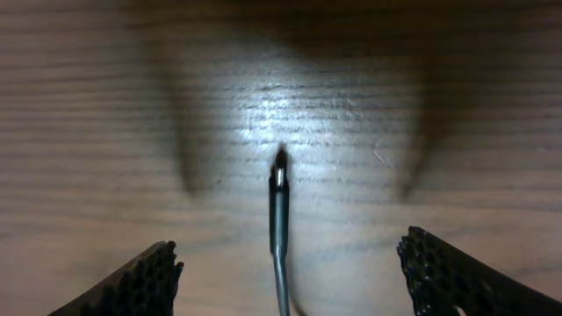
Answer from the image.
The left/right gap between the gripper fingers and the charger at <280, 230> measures 0.1 cm to the right.
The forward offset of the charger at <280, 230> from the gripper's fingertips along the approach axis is 1.9 cm.
